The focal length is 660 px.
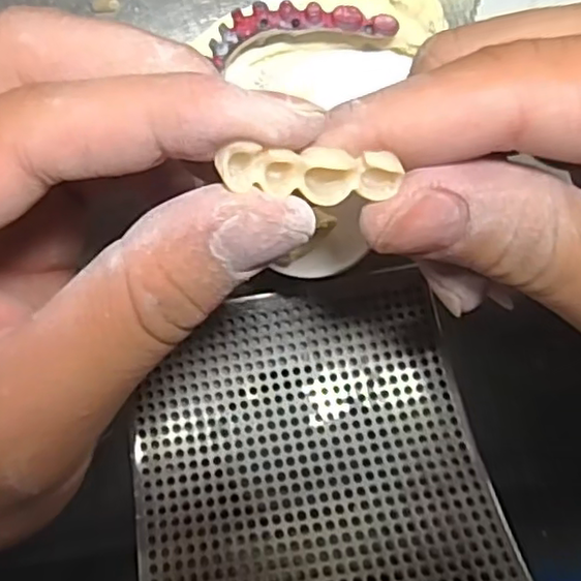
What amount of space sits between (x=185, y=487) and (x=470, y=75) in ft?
0.473

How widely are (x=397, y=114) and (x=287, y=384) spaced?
0.119 metres

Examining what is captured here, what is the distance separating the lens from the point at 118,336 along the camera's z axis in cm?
11.3

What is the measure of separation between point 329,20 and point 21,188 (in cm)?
9.8

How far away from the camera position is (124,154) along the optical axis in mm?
103

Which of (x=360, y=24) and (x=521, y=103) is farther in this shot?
(x=360, y=24)

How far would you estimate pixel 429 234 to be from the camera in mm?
119

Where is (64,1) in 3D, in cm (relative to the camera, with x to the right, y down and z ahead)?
(-7.6, -9.7, 20.3)

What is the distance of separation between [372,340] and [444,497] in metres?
0.045

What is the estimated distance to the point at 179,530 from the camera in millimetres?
200

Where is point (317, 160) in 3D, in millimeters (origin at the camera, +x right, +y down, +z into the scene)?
(4, -22, 111)

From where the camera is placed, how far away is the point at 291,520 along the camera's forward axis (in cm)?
20.2

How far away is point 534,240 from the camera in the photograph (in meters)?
0.121

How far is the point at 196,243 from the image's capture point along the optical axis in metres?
0.110

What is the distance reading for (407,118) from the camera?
0.362 feet

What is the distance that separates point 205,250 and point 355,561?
0.118 m

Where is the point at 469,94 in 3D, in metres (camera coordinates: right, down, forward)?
(0.029, -0.032, 0.108)

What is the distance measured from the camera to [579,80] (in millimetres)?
106

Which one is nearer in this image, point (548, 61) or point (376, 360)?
point (548, 61)

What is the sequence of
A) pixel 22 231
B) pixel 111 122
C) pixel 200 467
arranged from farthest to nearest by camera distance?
1. pixel 200 467
2. pixel 22 231
3. pixel 111 122

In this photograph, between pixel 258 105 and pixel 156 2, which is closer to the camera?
pixel 258 105

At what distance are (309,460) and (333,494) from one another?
0.035 ft

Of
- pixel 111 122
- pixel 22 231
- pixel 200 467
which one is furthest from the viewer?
pixel 200 467
